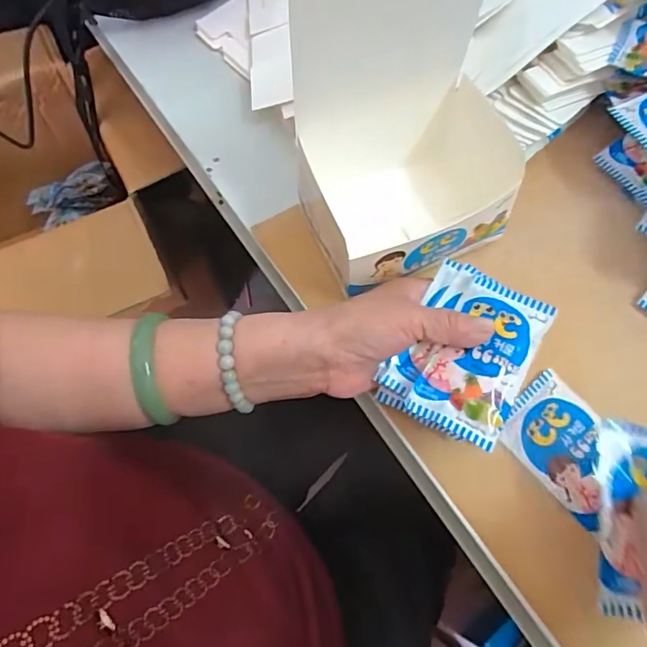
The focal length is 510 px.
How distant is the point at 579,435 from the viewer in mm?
356

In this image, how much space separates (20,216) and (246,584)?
0.702m

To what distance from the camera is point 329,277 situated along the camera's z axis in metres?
0.404

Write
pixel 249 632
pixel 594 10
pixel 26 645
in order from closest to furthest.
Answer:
pixel 26 645 < pixel 249 632 < pixel 594 10

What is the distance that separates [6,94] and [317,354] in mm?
619

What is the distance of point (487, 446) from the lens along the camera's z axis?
1.025ft

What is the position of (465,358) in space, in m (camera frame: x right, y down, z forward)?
(0.092, 0.022, 0.331)

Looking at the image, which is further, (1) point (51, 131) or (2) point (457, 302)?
(1) point (51, 131)

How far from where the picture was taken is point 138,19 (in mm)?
532

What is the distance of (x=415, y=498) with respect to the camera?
21.27 inches

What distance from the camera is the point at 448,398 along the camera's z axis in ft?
1.070

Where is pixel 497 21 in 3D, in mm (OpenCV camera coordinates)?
(154, -266, 434)

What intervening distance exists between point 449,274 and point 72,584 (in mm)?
280

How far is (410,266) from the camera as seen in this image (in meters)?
0.382

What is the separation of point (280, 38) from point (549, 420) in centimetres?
42.7

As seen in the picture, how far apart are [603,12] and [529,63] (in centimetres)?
6.6

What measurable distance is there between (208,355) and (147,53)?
372 mm

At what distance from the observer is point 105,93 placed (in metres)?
0.612

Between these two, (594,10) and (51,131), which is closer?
(594,10)

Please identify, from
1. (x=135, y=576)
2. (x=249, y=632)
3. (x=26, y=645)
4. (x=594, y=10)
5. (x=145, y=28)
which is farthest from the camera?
(x=145, y=28)

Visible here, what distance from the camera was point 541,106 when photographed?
1.430ft

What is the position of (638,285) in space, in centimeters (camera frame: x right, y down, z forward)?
(25.6, -3.1, 41.2)

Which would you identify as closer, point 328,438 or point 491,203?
point 491,203
